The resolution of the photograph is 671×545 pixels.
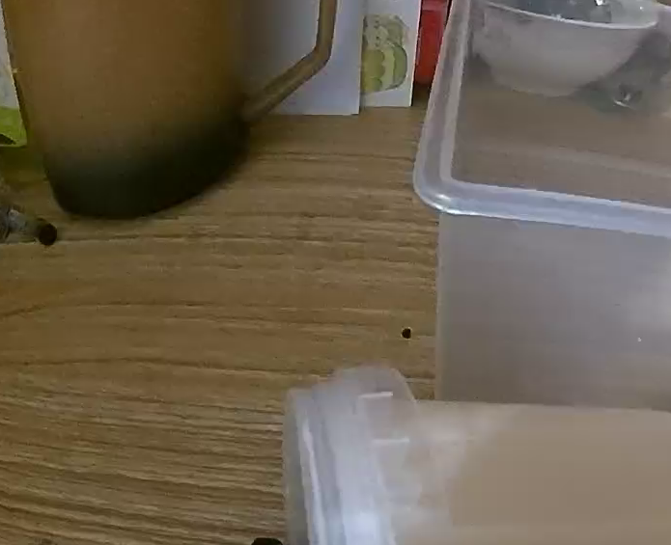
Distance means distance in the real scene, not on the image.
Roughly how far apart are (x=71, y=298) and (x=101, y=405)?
0.164 ft

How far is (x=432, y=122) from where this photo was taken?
107 millimetres

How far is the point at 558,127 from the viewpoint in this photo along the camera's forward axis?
23.6cm

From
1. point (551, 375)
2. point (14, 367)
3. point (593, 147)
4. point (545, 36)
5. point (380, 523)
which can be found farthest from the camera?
point (593, 147)

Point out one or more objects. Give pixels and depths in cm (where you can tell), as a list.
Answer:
- brown mug (140, 56): 17.6 cm
- clear storage bin (652, 268)

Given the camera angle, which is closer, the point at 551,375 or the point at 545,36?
the point at 551,375

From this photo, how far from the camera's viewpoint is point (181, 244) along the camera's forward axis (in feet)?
0.672

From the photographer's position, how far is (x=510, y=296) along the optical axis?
0.104m

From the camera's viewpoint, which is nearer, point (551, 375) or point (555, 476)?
point (555, 476)

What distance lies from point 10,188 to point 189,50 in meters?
0.117

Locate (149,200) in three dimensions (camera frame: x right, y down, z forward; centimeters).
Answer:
(-7.0, -2.8, 21.2)

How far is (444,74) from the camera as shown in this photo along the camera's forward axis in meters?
0.124

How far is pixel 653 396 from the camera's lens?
0.391 feet

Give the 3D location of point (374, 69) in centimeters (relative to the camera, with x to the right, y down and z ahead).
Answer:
(1.3, -9.2, 25.9)

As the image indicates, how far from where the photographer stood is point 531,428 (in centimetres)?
8.0

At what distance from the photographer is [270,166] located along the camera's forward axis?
9.34 inches

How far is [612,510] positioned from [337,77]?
0.226m

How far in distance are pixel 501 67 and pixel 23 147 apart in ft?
0.686
